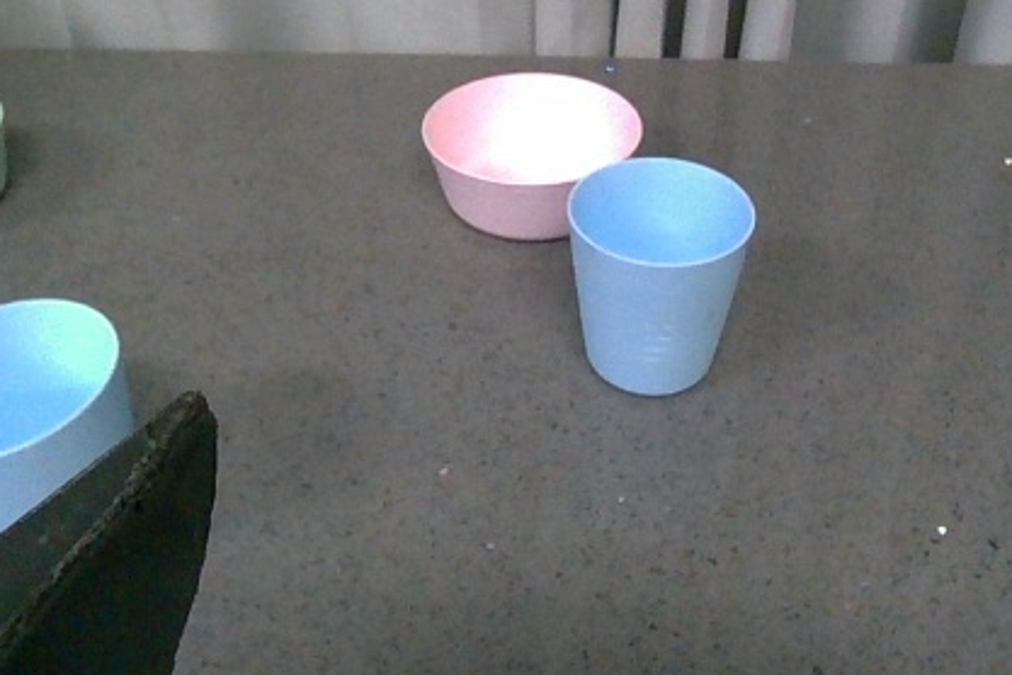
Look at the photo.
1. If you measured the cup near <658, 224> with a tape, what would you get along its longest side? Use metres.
0.103 meters.
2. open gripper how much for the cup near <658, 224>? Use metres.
0.065 meters.
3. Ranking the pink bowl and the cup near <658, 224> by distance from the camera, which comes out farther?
The pink bowl.
